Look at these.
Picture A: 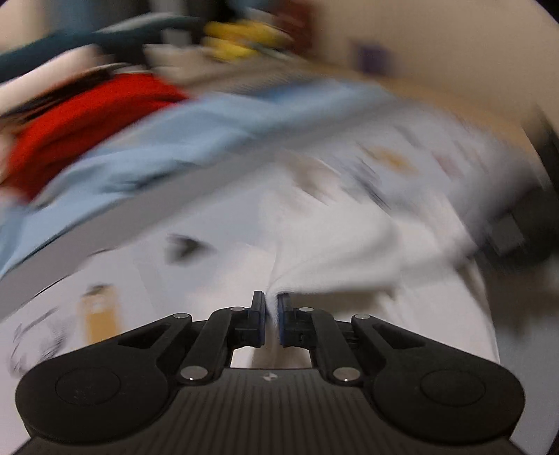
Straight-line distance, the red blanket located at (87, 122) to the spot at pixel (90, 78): 0.182 metres.
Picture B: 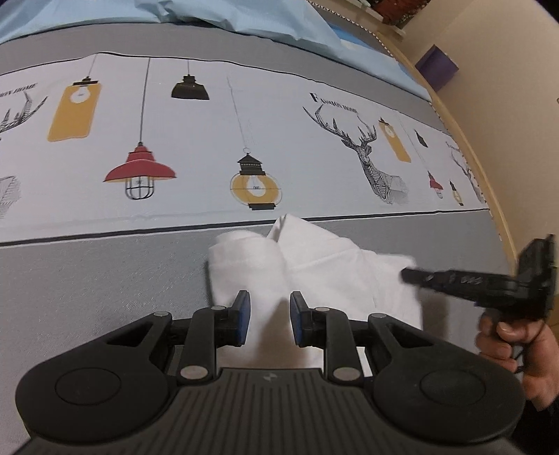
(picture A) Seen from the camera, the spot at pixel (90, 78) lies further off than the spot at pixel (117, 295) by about 0.172 metres.
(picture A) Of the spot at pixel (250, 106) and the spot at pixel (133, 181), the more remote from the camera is the spot at pixel (250, 106).
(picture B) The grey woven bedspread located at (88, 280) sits 0.178 metres from the camera.
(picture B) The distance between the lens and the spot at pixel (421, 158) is 0.485 metres.
